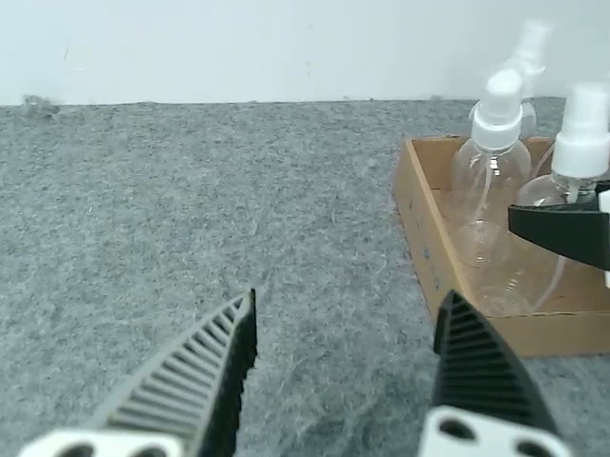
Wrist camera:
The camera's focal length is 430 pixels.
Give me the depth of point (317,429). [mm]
235 millimetres
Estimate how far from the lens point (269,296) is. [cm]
29.6 centimetres
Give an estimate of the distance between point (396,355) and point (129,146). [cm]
30.1 centimetres
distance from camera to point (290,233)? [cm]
33.2 centimetres
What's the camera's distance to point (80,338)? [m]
0.275 metres
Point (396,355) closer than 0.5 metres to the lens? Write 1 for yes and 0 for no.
1
